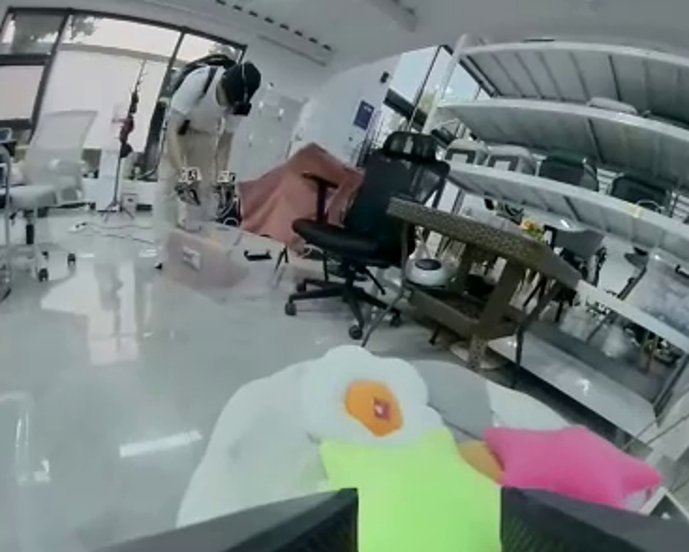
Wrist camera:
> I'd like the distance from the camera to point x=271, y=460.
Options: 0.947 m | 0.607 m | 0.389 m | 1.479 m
0.389 m
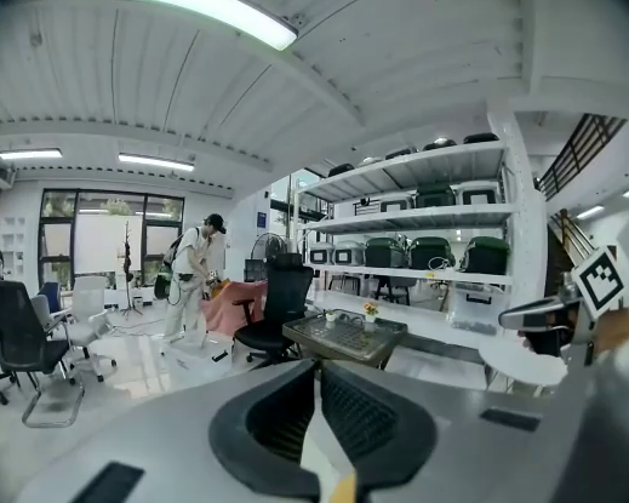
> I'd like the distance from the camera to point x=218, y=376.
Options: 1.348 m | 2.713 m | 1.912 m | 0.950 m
1.348 m
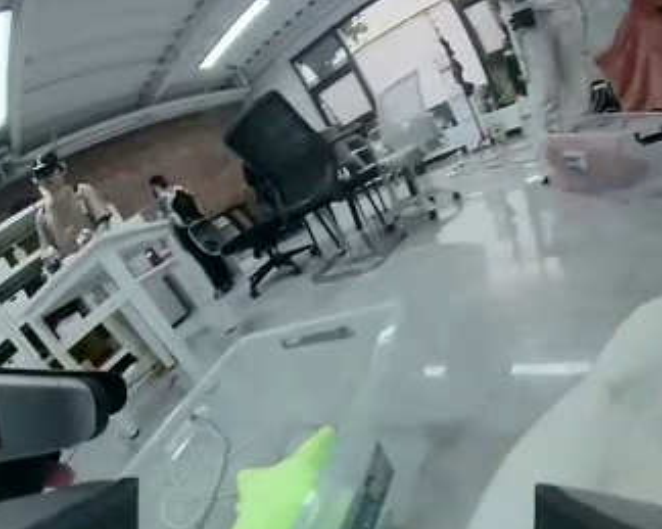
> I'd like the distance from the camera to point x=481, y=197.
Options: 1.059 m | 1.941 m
1.941 m
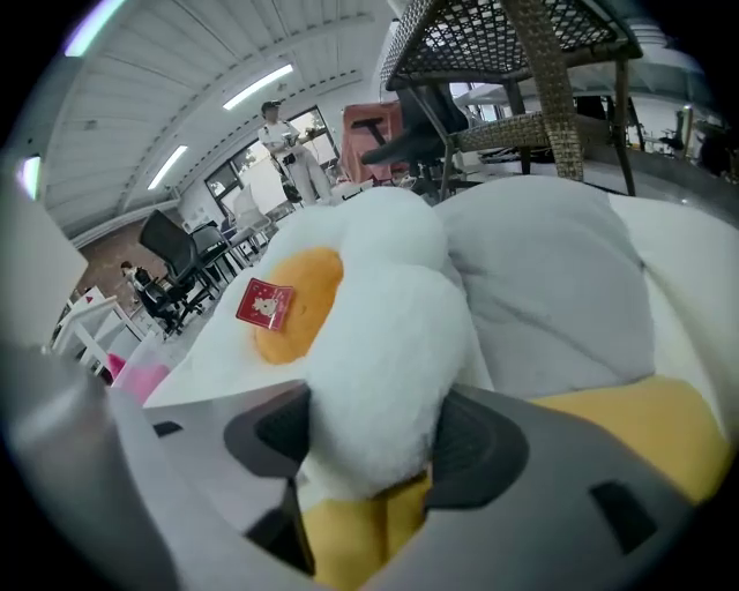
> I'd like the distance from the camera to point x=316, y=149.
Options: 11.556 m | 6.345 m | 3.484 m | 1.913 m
3.484 m
